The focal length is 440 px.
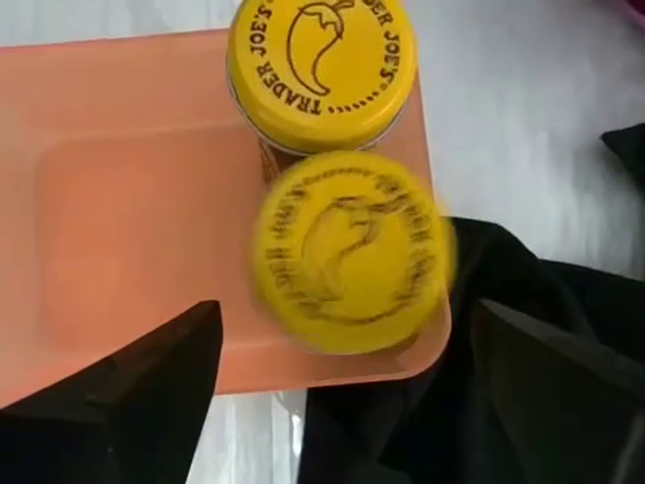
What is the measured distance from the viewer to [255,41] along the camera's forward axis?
108 mm

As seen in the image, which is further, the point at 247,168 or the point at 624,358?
the point at 247,168

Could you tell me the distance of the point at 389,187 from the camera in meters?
0.107

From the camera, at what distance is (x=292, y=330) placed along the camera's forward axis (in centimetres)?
10.1

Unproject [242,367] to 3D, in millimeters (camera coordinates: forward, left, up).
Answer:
(205, 38, -60)

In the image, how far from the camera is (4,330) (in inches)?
7.67

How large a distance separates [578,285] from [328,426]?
12.3cm

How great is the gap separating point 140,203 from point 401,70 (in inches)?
5.99

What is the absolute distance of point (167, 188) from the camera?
214 mm

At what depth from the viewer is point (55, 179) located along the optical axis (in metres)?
0.212

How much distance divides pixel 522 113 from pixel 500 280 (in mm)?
98

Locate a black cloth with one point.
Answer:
(570, 335)

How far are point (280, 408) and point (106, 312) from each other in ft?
0.313

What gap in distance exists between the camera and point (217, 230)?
0.213 m

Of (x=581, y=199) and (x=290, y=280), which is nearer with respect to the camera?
(x=290, y=280)

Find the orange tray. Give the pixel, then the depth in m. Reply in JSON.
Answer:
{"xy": [73, 230], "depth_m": 0.210}

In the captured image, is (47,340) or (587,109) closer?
(47,340)

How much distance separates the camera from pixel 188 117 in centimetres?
21.7

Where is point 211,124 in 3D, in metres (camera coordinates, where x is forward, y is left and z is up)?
(0.218, 0.056, 0.059)
